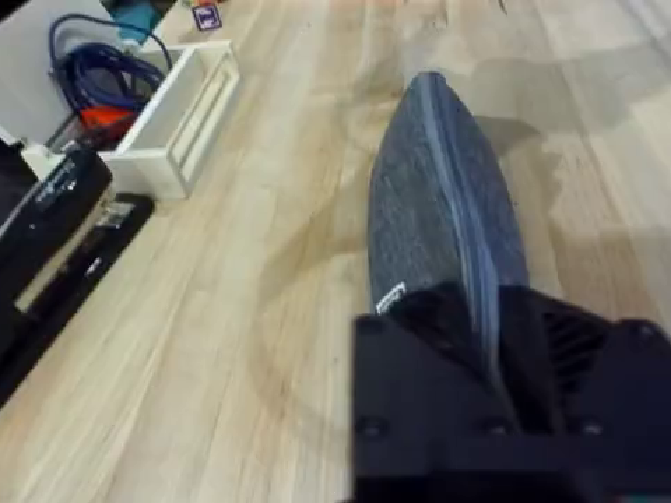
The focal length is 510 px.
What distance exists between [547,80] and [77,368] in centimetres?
41.6

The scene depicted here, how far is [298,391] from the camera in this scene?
0.27m

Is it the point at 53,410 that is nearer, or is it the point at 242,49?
the point at 53,410

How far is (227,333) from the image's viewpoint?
11.86 inches

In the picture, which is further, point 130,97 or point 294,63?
point 294,63

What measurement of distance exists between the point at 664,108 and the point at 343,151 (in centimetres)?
24.7

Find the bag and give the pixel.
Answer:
(448, 231)

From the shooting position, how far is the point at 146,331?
0.31m

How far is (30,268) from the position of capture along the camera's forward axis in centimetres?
30.9

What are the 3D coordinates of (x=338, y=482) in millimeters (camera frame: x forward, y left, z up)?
(231, -2, -105)

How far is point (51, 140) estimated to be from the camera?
15.76 inches

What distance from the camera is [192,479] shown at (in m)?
0.24

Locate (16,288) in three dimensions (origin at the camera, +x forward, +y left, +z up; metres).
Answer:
(0.302, 0.186, -0.022)

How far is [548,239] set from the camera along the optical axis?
0.31 m

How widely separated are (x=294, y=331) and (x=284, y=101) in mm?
263

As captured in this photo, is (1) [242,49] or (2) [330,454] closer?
(2) [330,454]

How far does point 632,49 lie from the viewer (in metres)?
0.44

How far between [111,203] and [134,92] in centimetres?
14.0
